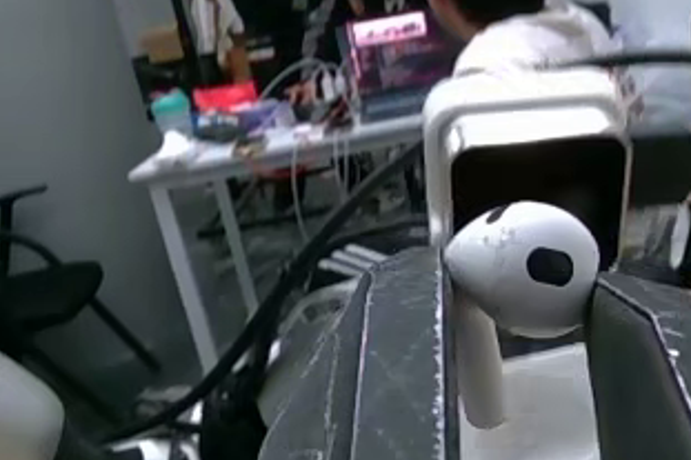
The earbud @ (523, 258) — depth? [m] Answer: 0.097 m.
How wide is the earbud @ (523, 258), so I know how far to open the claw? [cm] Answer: 1.6 cm.
